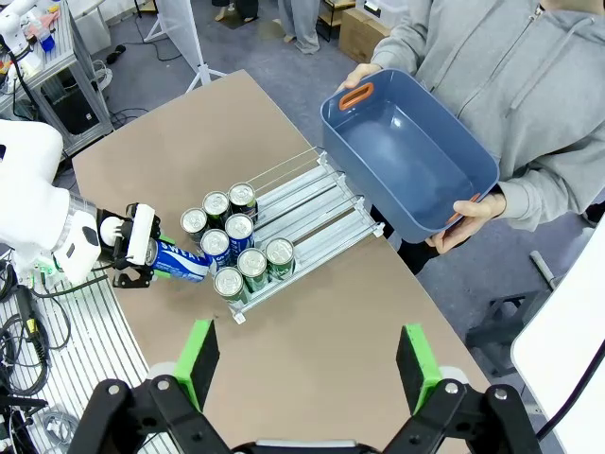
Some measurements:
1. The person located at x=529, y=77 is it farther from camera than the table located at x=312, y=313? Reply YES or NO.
NO
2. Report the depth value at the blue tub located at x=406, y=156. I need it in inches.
Approx. 23.7 in
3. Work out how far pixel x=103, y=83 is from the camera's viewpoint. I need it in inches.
Approx. 79.2 in
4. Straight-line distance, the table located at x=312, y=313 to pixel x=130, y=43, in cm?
Approx. 277.5 cm
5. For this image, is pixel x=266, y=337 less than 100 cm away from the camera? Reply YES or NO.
YES
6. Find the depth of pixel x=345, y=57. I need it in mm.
Approx. 2227 mm
